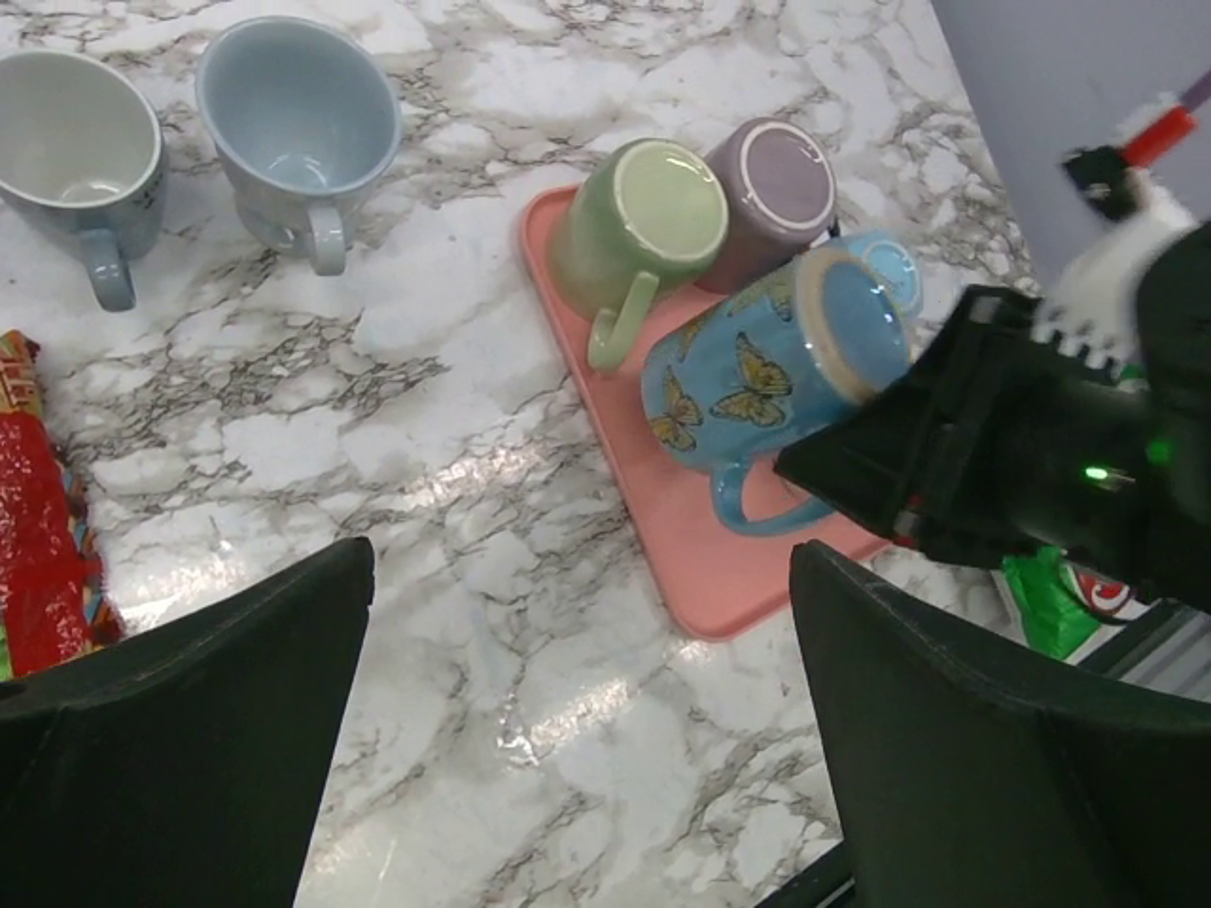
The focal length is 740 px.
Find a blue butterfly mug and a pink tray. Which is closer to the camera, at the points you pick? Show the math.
Blue butterfly mug: at (788, 354), depth ≈ 32.2 cm
Pink tray: at (721, 581), depth ≈ 48.4 cm
Comparison: 32.2 < 48.4
Closer: blue butterfly mug
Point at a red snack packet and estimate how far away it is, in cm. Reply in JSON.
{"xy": [57, 613], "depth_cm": 31.9}
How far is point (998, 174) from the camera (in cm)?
67.9
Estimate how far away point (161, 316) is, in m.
0.378
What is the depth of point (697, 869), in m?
0.447
